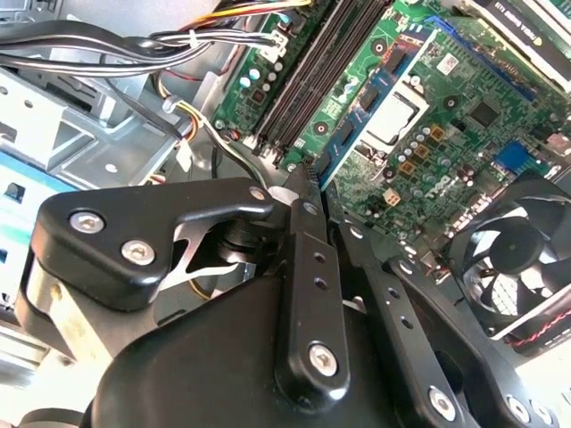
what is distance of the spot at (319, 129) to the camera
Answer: about 11.7 in
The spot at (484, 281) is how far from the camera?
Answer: about 10.0 in
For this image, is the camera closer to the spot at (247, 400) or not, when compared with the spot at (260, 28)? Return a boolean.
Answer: true
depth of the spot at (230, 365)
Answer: about 2.6 in
